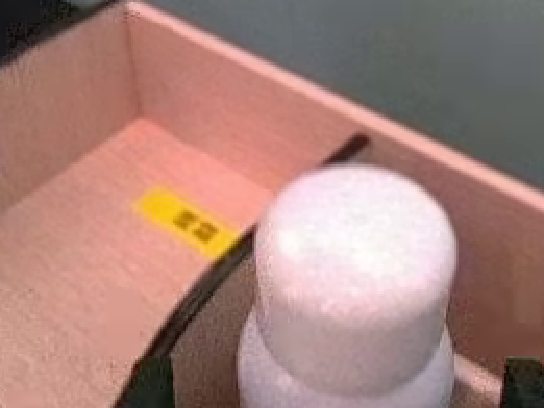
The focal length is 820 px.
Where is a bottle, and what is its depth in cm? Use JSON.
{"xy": [344, 357], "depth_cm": 13.8}
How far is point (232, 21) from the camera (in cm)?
46.3
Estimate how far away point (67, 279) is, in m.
0.267
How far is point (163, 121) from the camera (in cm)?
32.1
